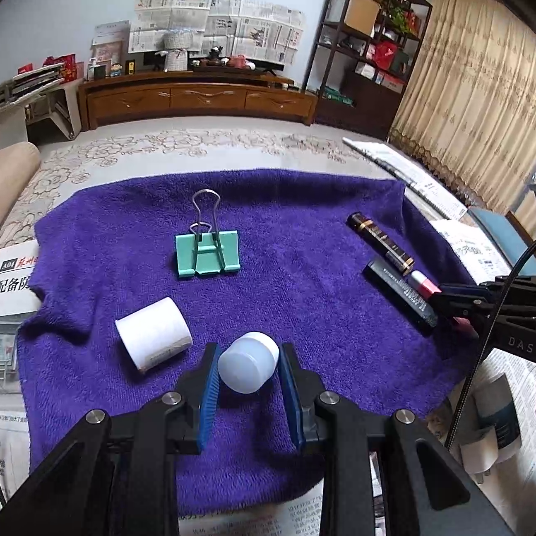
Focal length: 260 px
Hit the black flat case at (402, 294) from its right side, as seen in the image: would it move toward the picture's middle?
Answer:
yes
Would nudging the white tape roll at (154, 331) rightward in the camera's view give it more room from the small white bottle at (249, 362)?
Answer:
no
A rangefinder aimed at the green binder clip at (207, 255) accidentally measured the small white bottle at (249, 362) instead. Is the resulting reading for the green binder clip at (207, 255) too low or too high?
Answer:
too low
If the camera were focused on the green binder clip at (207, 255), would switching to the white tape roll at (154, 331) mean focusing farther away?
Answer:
no
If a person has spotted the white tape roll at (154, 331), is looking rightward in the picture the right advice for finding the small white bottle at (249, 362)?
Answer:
yes
